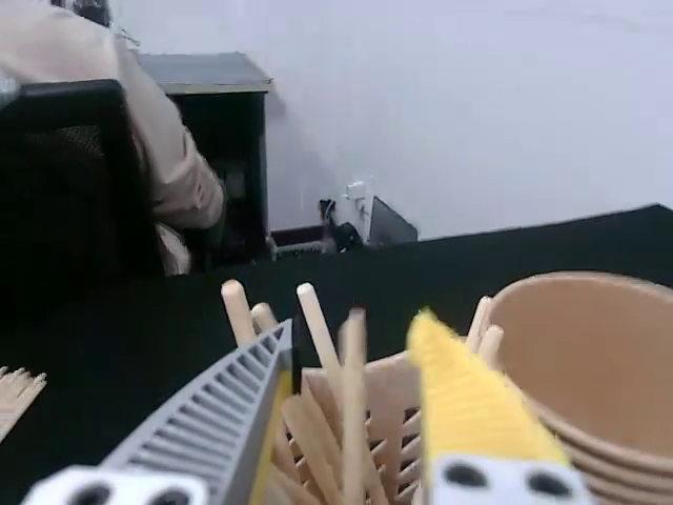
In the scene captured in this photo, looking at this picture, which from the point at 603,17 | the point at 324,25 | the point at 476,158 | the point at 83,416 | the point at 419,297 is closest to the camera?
the point at 83,416

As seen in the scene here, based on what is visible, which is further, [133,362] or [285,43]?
[285,43]

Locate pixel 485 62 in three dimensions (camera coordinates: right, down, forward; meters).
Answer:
(0.283, -0.359, 0.904)

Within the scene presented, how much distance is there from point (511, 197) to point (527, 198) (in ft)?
0.12

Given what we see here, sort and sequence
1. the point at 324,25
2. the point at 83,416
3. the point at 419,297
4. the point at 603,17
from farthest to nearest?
the point at 324,25, the point at 603,17, the point at 419,297, the point at 83,416

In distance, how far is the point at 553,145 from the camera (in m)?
0.80

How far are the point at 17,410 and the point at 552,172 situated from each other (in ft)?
2.64

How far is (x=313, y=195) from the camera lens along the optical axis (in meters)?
1.60

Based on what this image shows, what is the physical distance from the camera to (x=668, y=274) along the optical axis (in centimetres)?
47.1

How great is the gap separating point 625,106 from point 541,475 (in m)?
0.76

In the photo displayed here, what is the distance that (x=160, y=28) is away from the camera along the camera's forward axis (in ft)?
4.60

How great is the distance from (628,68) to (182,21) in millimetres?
1216

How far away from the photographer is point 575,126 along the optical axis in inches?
30.02

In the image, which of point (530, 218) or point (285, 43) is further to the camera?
point (285, 43)

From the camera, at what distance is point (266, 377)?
4.07 inches

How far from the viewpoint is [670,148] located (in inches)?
25.20

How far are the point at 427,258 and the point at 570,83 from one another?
1.582 ft

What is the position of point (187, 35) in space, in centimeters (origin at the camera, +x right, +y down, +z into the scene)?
(-44.5, -65.1, 143.5)

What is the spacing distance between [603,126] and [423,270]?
1.519 feet

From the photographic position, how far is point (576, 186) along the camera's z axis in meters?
0.78

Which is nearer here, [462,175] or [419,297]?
[419,297]

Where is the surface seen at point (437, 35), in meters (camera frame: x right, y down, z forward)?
(0.215, -0.456, 1.004)

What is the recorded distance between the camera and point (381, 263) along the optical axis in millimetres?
467
